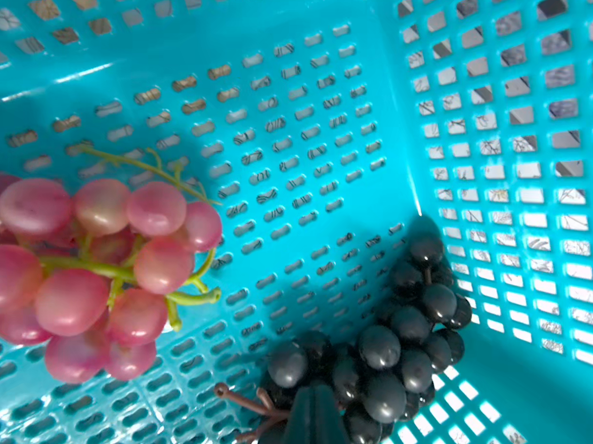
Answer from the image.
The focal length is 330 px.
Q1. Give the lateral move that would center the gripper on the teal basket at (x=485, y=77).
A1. right by 6.7 cm

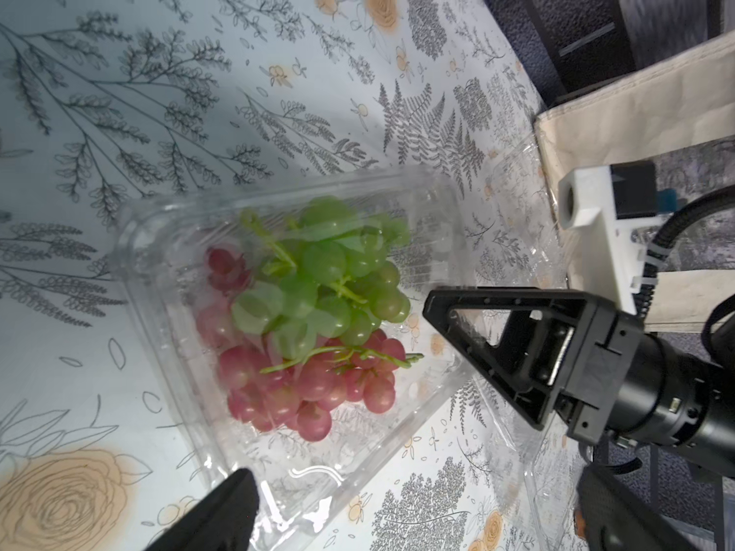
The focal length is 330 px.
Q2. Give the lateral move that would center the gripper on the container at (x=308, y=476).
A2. left by 6.5 cm

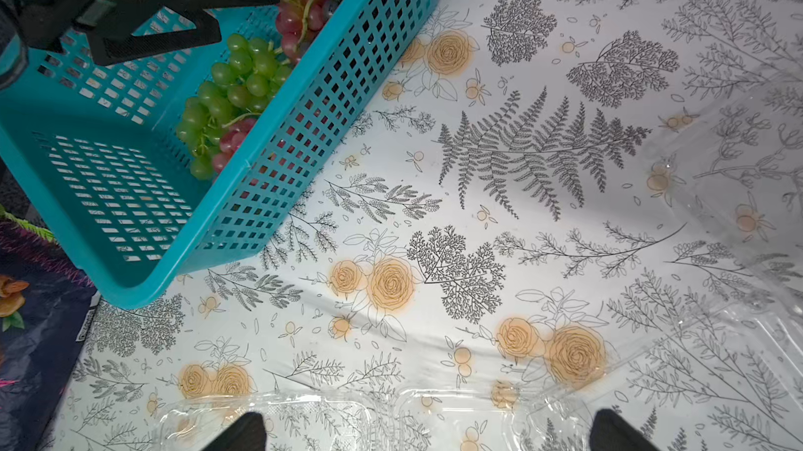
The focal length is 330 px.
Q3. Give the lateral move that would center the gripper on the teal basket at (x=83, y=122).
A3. left by 32.6 cm

